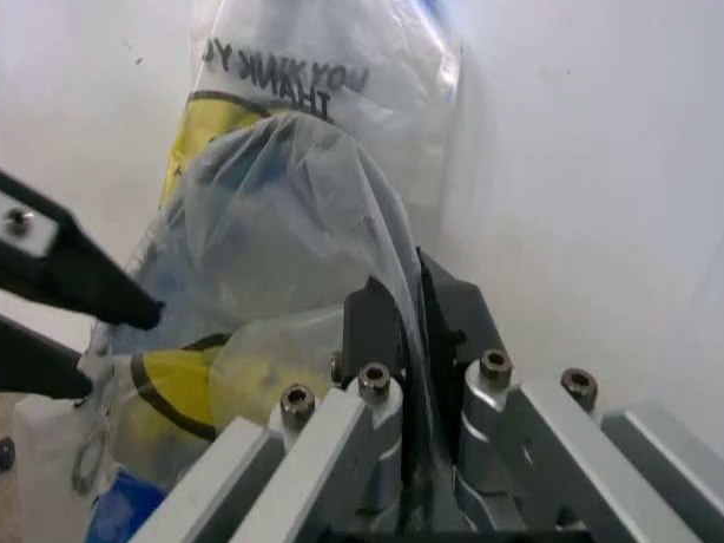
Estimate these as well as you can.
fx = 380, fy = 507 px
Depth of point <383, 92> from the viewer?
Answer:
around 35.4cm
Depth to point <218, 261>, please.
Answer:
around 19.5cm
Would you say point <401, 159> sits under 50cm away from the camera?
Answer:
yes
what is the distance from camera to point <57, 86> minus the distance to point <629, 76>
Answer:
around 21.3cm
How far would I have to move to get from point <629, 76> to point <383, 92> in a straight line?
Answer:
around 20.4cm
